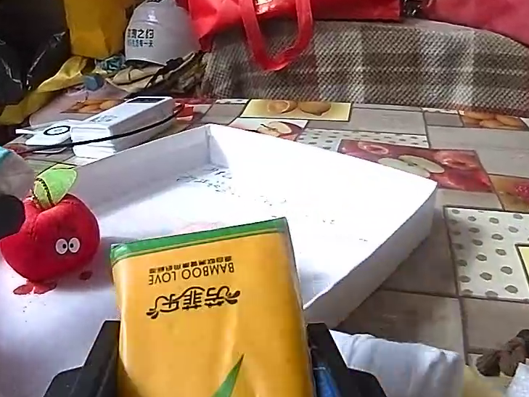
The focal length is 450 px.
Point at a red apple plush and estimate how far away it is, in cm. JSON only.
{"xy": [56, 240], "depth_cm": 27.4}
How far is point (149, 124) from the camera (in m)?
0.567
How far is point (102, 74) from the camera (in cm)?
100.2
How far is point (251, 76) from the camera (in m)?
0.808
